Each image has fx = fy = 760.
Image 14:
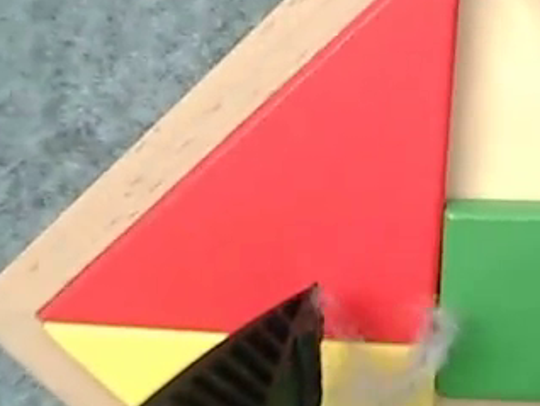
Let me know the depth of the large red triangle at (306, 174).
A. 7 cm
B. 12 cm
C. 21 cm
B
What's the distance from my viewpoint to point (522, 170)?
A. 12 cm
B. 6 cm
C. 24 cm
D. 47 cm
A
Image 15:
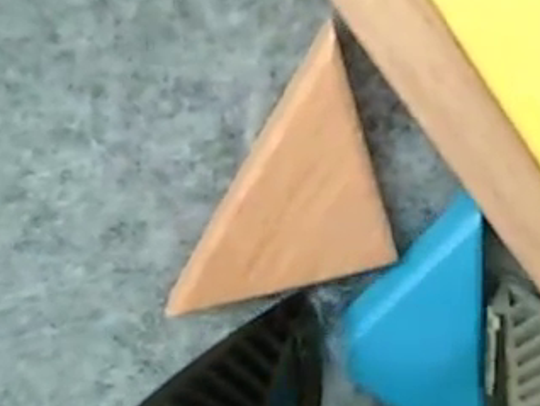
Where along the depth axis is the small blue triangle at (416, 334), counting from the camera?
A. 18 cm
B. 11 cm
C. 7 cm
B
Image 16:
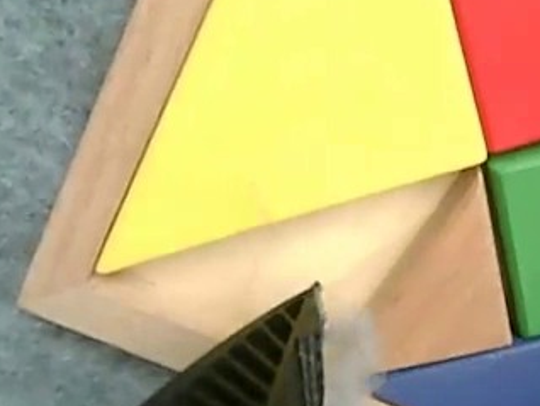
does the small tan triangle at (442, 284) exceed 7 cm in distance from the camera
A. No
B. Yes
B
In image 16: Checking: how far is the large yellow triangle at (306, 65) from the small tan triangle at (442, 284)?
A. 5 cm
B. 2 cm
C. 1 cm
A
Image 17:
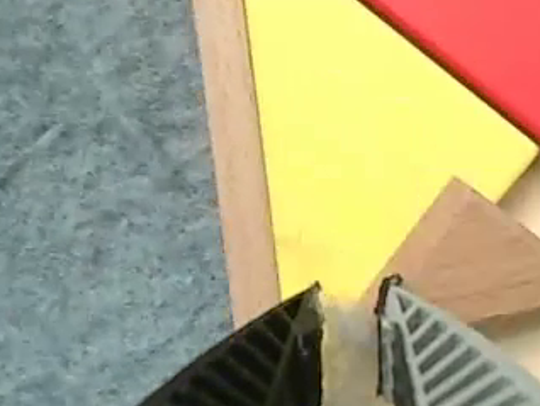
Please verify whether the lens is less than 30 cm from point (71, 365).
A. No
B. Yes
B
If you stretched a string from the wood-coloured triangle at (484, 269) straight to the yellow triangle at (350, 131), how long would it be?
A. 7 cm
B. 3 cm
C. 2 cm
B
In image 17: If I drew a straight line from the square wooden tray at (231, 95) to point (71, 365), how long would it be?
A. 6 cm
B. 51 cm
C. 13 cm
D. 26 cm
A
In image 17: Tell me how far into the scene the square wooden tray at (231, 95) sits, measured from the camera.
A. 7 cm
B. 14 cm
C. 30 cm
B
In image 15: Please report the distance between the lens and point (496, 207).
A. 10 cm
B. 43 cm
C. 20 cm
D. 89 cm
A
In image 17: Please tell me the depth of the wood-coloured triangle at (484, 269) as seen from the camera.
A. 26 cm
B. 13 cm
B
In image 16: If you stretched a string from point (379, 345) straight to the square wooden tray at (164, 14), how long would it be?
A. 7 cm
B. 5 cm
A
